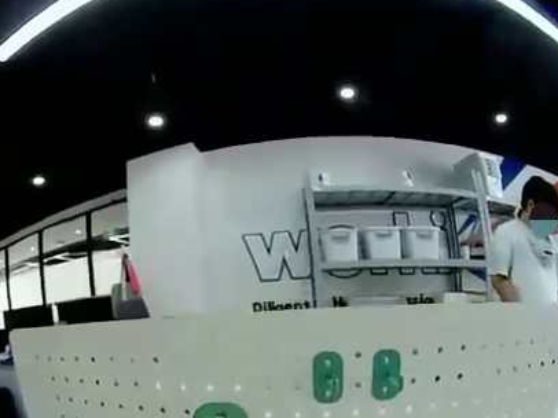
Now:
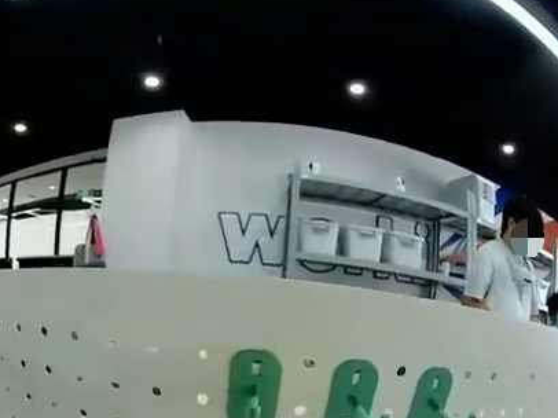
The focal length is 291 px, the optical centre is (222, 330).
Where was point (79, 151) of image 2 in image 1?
[98, 195]
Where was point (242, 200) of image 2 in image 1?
[262, 219]
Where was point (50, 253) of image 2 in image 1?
[87, 295]
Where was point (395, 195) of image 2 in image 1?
[404, 191]
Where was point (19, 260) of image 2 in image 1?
[58, 305]
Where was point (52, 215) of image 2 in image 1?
[83, 257]
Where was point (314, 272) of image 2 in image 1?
[342, 279]
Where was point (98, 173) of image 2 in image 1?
[121, 213]
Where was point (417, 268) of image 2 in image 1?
[437, 258]
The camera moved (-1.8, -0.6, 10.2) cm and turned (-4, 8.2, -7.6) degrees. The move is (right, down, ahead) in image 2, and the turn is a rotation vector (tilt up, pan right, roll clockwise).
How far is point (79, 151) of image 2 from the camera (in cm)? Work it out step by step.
Match in image 1: (98, 195)
Lens distortion: too large to triangulate
Depth by eye ≈ 283.9 cm
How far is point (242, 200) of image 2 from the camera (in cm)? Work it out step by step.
Match in image 1: (262, 219)
Lens distortion: too large to triangulate
Depth by eye ≈ 236.1 cm
